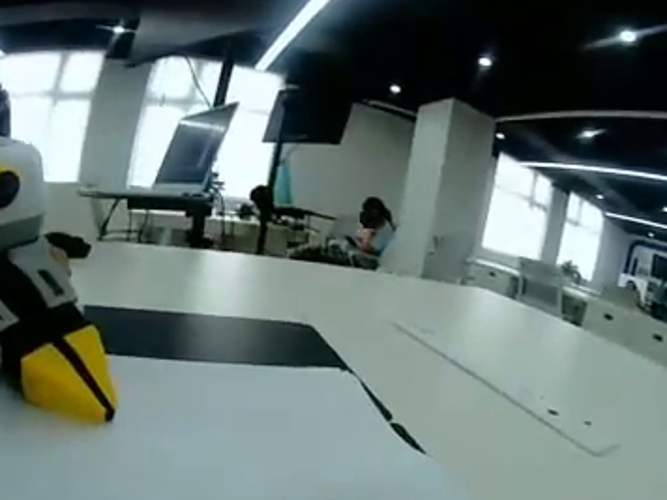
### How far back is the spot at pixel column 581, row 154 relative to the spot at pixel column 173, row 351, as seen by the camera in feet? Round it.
14 ft

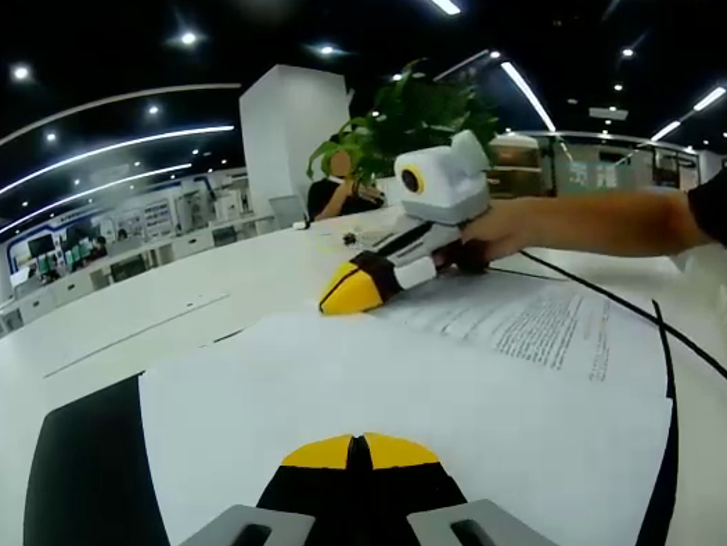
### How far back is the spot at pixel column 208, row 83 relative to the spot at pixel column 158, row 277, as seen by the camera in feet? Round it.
7 ft

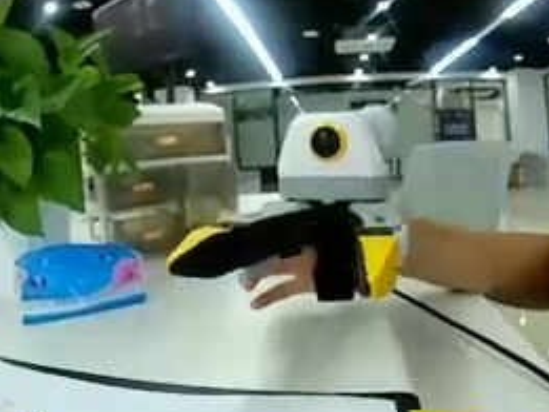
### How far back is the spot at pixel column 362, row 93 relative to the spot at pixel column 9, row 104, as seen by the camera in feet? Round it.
18 ft

